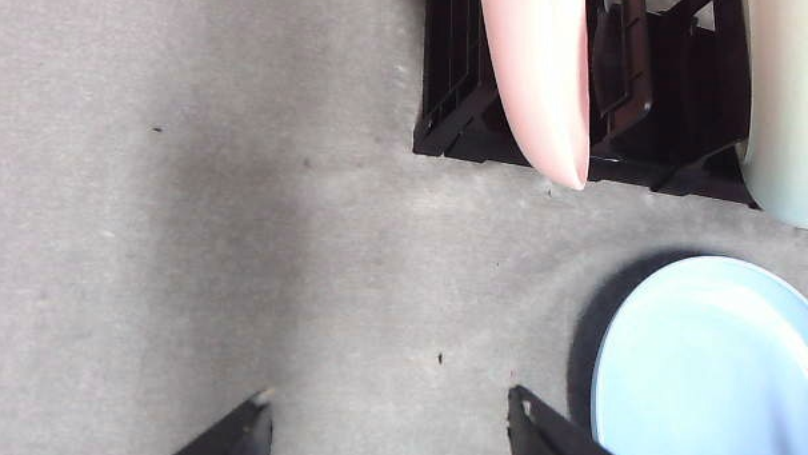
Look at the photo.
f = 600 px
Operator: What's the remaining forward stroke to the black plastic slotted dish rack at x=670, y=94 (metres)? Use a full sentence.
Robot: Measured along the approach axis, the fingertips are short of the black plastic slotted dish rack at x=670, y=94 by 0.281 metres.
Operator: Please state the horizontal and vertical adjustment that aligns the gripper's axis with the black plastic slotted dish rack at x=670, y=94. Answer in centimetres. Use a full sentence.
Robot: In the gripper's frame, pointing the fingers straight at the black plastic slotted dish rack at x=670, y=94 calls for a shift of 17.0 centimetres to the right and 3.7 centimetres up.
